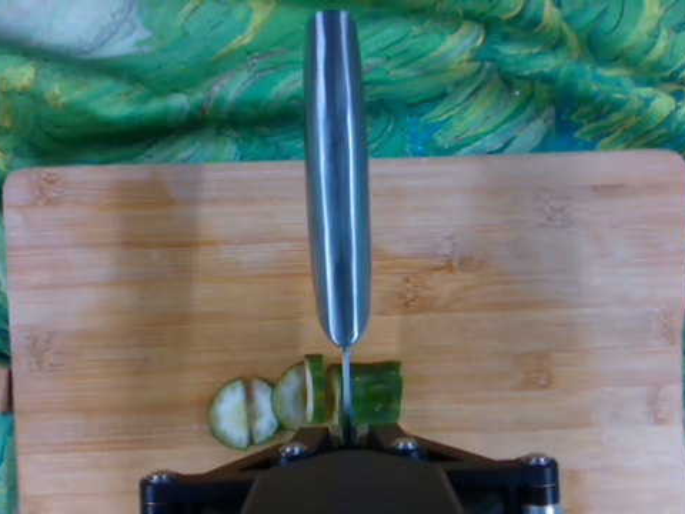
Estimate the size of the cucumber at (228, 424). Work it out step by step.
Physical span ≈ 3.0 cm
Endpoints: (225, 384), (231, 447)
Apparent span = sqrt((231 - 225)^2 + (447 - 384)^2) = 63 px
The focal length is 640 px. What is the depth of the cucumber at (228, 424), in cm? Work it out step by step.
Depth = focal length * physical span / apparent span = 640 * 3.0 / 63 = 30.5 cm
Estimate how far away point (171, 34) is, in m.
0.314
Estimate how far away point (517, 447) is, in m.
0.321
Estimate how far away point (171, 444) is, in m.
0.317
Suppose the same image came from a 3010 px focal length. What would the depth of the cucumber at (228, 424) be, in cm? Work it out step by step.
Depth = focal length * physical span / apparent span = 3010 * 3.0 / 63 = 143.3 cm
